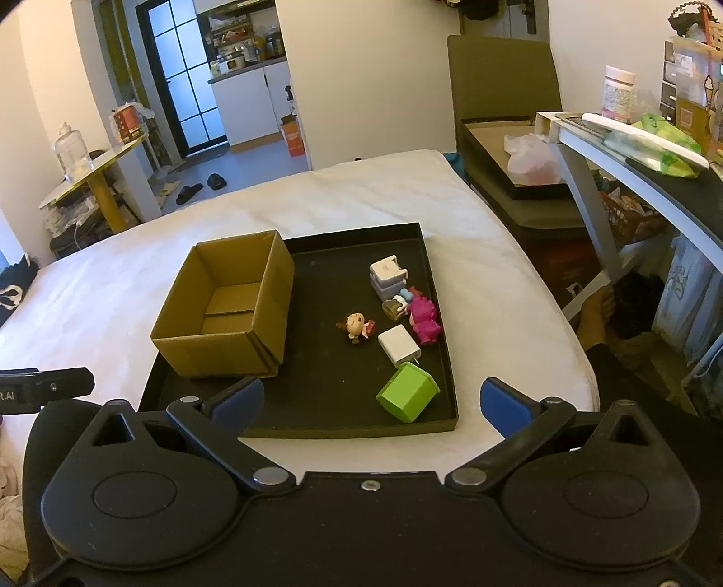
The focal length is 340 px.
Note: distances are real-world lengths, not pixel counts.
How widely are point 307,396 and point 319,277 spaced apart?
0.694ft

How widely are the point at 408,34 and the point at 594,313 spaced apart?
5.042 feet

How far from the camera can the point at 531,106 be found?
837 millimetres

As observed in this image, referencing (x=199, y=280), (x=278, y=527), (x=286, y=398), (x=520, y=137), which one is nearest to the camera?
(x=278, y=527)

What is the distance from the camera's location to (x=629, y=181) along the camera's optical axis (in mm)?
277

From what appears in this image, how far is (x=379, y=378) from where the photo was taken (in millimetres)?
401

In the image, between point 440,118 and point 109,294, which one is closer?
point 109,294

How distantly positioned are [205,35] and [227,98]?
0.82 meters

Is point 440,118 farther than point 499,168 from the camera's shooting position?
Yes

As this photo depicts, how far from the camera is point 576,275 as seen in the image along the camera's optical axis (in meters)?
0.75

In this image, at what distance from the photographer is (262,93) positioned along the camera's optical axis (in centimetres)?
233.1

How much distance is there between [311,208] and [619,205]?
641 millimetres

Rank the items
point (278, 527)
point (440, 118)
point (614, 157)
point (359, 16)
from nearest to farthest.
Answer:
point (278, 527)
point (614, 157)
point (359, 16)
point (440, 118)

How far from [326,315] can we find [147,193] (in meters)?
2.00

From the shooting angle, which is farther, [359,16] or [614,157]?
[359,16]

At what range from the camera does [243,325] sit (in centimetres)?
47.5

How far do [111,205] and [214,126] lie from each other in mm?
2300

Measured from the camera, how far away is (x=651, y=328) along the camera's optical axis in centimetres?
52.7

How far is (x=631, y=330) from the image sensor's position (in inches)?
23.78

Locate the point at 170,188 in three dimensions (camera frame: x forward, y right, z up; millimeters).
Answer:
(2282, -1636, 893)

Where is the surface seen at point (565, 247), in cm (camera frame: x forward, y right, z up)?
(69.6, 45.5, 12.0)

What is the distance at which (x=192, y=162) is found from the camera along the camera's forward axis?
279.0 cm

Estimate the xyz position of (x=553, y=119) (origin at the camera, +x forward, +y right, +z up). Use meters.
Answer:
(0.369, 0.251, 0.246)
